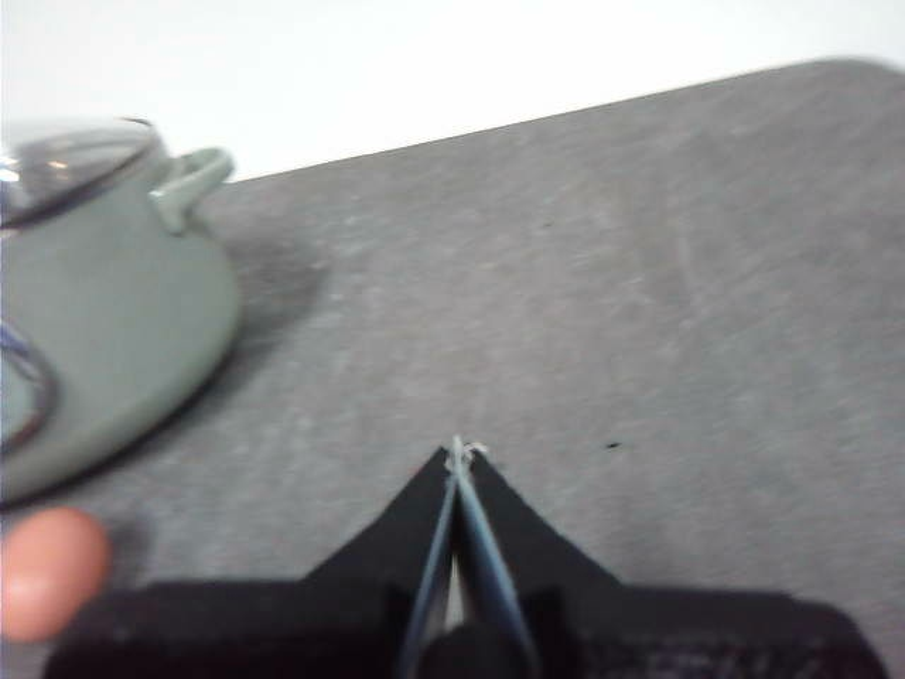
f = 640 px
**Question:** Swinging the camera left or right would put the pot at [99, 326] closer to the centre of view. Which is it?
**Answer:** left

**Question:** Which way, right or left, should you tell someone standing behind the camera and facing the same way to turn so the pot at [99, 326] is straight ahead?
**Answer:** left

